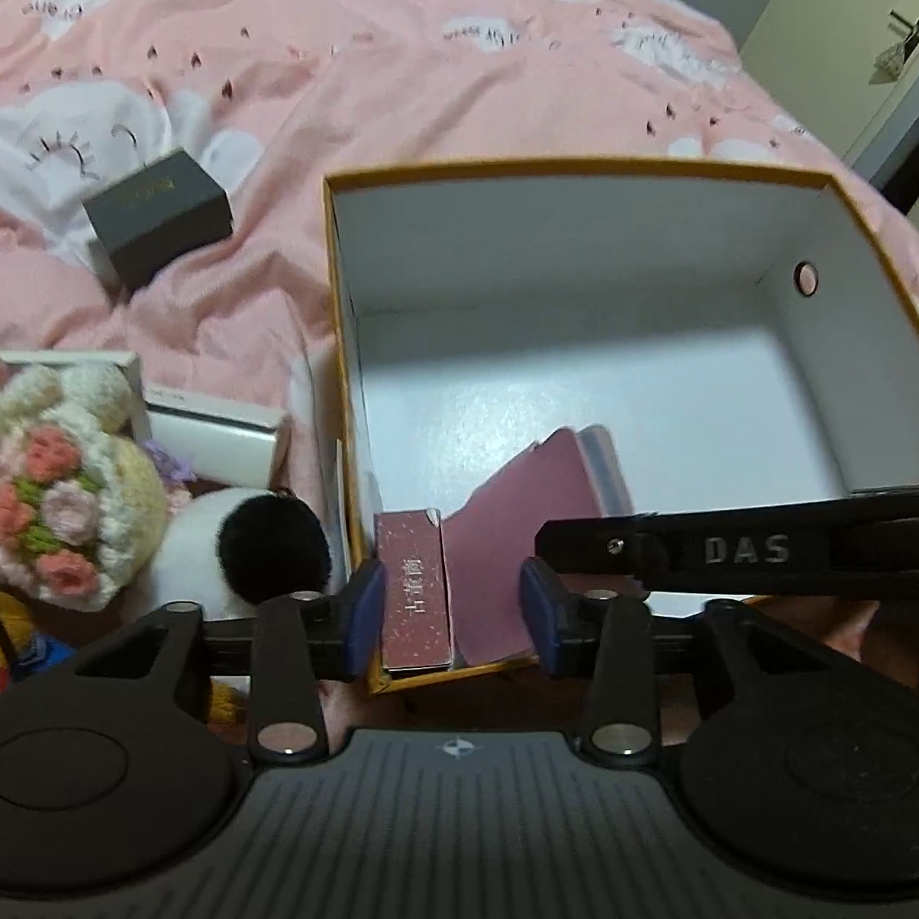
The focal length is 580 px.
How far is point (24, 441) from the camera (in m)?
0.13
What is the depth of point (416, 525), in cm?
20.4
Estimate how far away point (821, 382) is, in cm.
32.3
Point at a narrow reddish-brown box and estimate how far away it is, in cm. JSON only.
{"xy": [417, 634], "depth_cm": 18.7}
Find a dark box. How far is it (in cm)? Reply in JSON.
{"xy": [167, 211], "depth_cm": 26.3}
